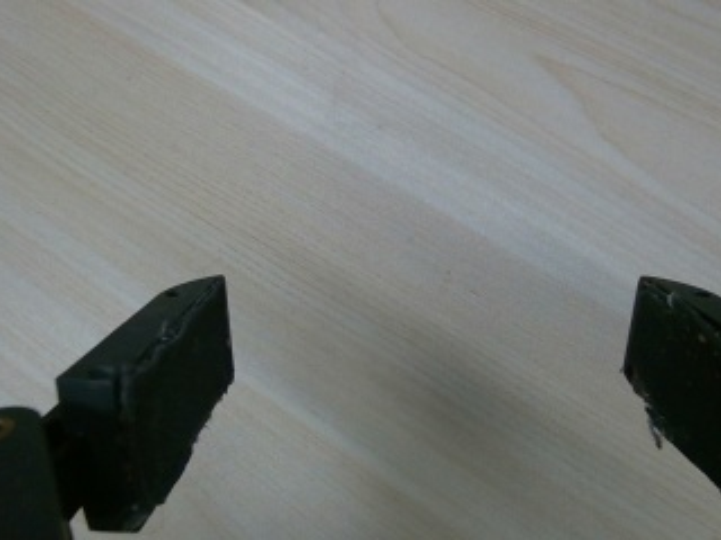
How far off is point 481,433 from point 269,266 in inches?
3.40

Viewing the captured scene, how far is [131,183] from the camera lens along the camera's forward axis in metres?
0.18

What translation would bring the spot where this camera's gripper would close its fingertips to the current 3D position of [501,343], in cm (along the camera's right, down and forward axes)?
(3.0, 1.7, 4.2)

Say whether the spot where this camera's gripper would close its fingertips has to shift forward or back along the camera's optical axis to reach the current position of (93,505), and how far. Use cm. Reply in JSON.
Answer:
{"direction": "back", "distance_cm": 4.3}

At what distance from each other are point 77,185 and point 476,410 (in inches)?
6.17

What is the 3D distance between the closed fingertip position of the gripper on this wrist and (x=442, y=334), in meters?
0.05

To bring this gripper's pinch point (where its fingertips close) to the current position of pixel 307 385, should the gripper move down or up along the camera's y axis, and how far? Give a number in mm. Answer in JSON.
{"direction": "down", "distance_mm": 30}

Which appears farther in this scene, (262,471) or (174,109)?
(174,109)

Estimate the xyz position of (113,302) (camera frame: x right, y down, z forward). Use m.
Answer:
(-0.082, 0.011, 0.167)

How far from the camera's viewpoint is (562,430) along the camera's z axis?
14.7cm

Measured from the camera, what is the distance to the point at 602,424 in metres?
0.15

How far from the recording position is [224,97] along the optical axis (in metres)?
0.18

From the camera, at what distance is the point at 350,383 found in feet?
0.51

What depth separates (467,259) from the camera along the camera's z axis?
16.1 cm

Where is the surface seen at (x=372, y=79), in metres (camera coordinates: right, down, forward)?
(0.005, -0.069, 0.178)

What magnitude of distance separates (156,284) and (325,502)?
0.292 ft

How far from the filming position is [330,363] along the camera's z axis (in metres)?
0.16

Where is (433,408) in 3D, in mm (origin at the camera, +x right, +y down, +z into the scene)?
(23, 43, 151)

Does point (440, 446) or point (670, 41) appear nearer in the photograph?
point (440, 446)

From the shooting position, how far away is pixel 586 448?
145 mm

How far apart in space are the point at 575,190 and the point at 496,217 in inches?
1.14

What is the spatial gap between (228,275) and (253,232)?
17 millimetres

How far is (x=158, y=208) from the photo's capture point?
17.3cm

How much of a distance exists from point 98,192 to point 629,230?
0.18 metres
